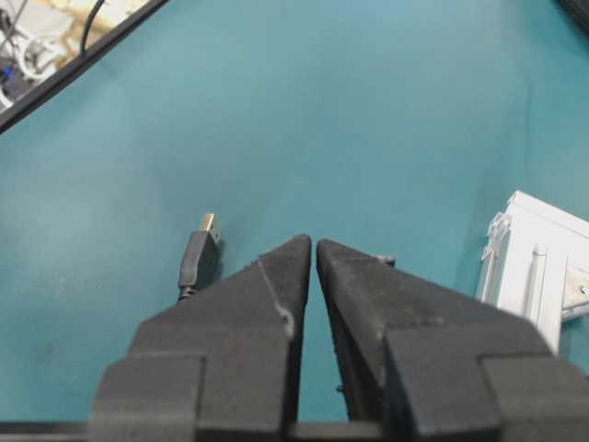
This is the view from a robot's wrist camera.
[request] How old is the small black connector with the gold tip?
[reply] I can't tell its age from a photo.
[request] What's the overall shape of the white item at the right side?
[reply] It looks boxy and roughly rectangular, with straight edges.
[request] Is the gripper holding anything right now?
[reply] No, nothing is visibly held between the dark fingers.
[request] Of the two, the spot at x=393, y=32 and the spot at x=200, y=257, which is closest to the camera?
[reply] spot at x=200, y=257
